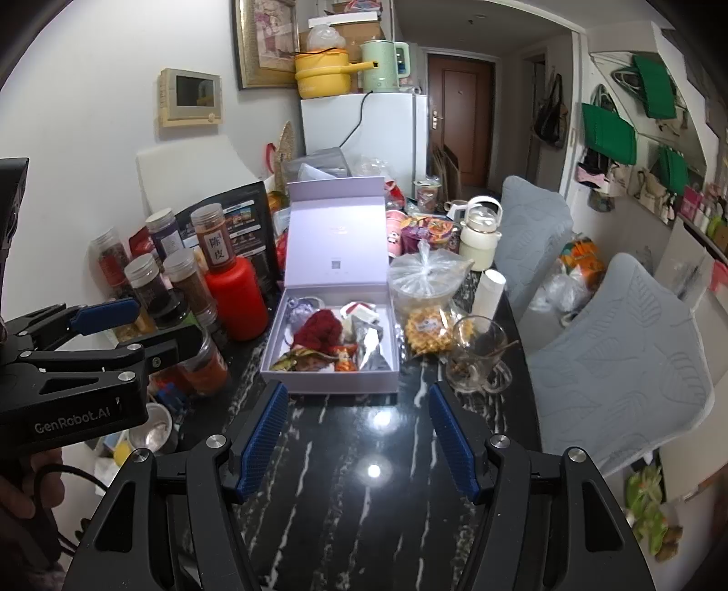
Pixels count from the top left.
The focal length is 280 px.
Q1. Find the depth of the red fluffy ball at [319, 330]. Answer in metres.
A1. 0.480

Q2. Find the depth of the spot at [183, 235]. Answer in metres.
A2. 0.476

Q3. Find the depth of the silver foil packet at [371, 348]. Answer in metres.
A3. 0.468

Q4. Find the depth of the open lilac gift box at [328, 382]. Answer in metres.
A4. 0.431

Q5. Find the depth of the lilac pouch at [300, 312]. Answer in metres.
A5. 0.540

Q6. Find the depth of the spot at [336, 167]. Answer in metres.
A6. 0.687

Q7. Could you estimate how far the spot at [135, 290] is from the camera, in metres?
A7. 0.352

